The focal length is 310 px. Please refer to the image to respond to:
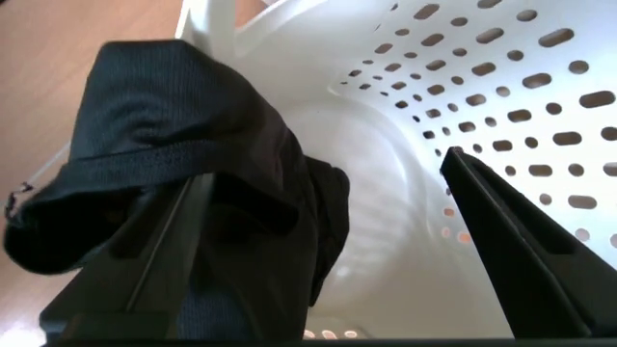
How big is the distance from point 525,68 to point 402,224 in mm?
290

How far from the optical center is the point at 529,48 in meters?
0.259

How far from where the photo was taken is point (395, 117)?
1.526 feet

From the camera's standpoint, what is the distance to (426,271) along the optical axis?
1.479ft

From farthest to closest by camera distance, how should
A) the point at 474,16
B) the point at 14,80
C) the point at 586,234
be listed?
the point at 14,80 → the point at 586,234 → the point at 474,16

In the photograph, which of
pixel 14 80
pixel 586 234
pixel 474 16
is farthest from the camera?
pixel 14 80

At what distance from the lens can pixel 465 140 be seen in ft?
1.304

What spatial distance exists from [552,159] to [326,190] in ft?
0.852

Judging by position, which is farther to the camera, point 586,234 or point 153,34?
point 153,34

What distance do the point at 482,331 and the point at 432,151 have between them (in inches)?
9.44

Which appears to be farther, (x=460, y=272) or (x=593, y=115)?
(x=460, y=272)

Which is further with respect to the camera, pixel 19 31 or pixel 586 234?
pixel 19 31

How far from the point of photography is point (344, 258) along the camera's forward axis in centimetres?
49.7

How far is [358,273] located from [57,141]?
0.460 m

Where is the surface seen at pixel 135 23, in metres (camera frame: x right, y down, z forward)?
(-0.227, -0.203, 0.412)

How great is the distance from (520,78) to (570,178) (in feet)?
0.382

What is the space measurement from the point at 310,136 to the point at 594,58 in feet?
1.061

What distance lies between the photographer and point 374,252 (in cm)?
50.5

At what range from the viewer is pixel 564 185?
0.316 metres

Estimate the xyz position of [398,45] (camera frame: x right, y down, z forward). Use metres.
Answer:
(0.093, -0.128, 0.306)

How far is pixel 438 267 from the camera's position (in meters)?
0.442

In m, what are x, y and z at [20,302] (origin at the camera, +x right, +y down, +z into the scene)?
(-0.349, 0.157, 0.377)

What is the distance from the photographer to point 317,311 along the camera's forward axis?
0.462 metres
